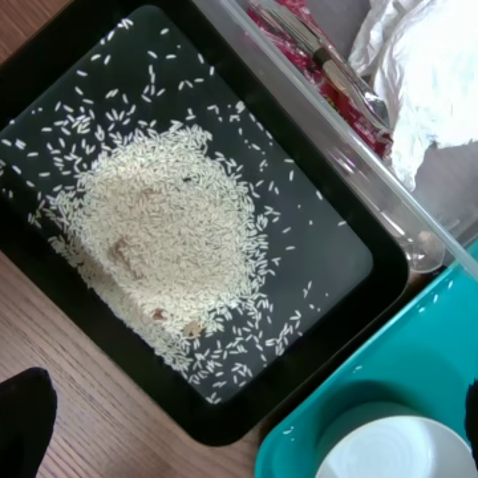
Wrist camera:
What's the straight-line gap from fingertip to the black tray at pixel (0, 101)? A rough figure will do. About 0.28 m.
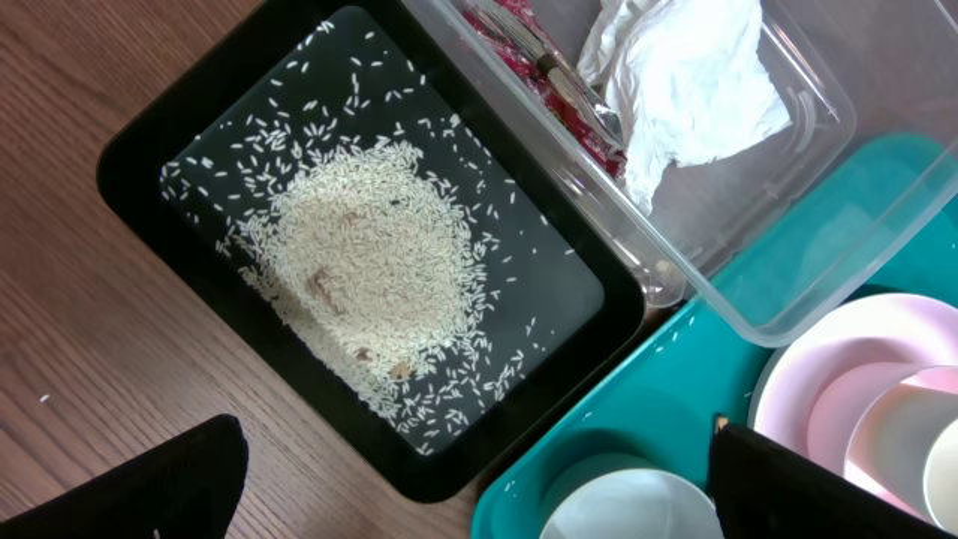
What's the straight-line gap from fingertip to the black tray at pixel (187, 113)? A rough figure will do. About 0.28 m.
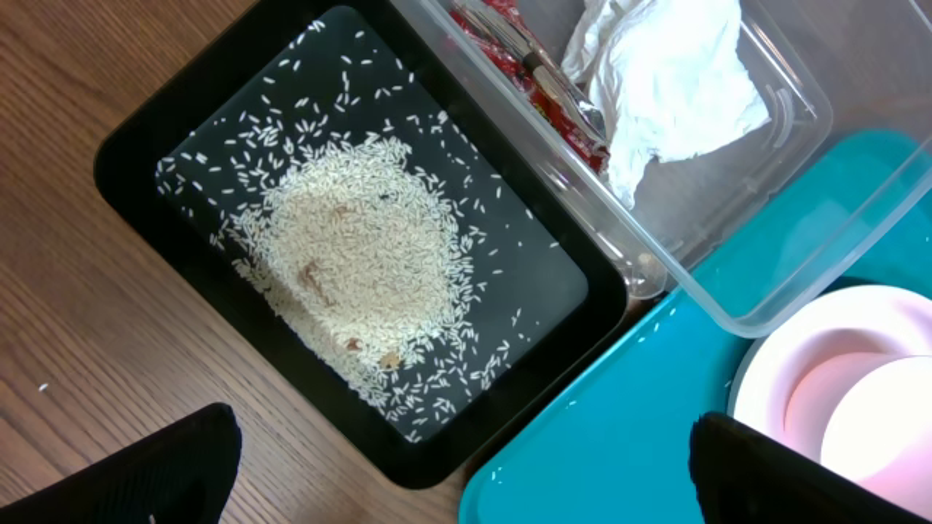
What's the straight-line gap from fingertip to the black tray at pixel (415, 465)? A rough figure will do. About 0.25 m.
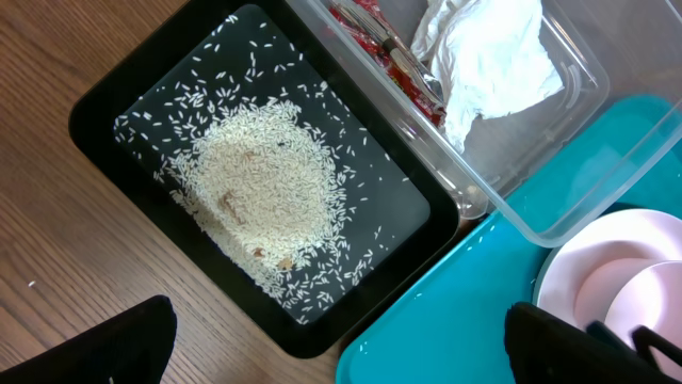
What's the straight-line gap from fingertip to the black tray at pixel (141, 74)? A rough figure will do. About 0.27 m.
